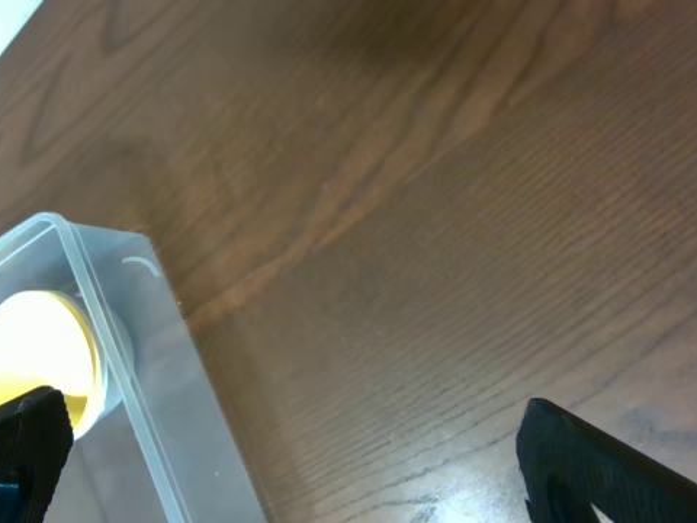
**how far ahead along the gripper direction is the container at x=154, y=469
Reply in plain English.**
Depth-wise, along the approach, the container at x=154, y=469 lies in front of the fingers by 126 millimetres.

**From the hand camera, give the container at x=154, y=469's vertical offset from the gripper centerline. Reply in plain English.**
In the wrist camera image, the vertical offset of the container at x=154, y=469 from the gripper's pointing line is 154 millimetres down.

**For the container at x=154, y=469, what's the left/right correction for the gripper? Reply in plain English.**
To be in line with the container at x=154, y=469, the fingertips should slide 78 millimetres to the left.

